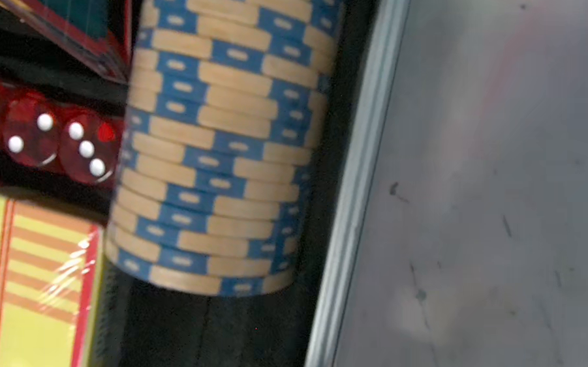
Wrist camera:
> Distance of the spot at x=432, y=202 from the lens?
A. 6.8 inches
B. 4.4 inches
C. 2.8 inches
B.
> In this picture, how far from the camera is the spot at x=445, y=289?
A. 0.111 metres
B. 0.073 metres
A.
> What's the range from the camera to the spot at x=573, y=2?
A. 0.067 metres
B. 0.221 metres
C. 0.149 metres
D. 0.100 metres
D.
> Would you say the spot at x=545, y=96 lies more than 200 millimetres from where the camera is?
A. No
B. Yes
A.
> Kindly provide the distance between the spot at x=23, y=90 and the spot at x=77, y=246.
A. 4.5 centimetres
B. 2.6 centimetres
A.
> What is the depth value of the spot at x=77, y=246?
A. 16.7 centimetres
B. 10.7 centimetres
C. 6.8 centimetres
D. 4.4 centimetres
B.
